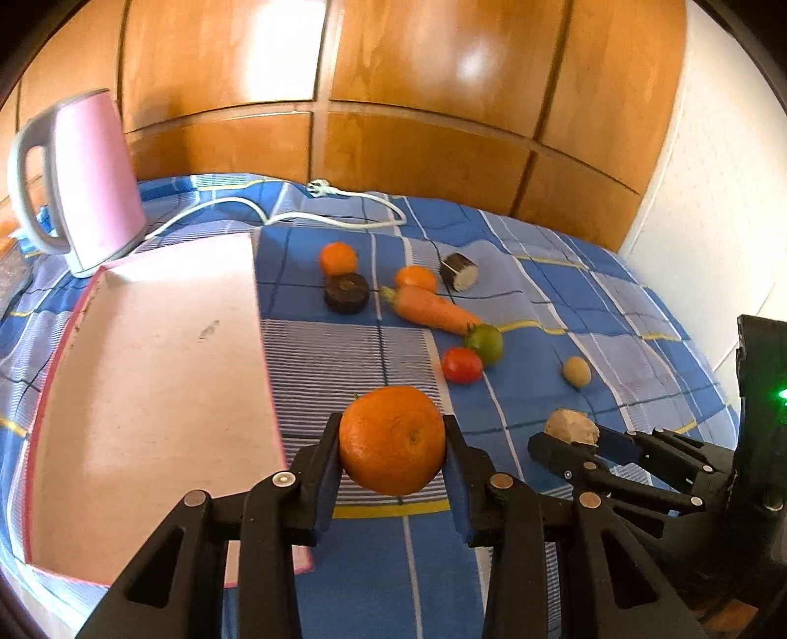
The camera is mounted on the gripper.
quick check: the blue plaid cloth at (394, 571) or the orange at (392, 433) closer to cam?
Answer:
the orange
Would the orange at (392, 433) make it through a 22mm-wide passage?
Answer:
no
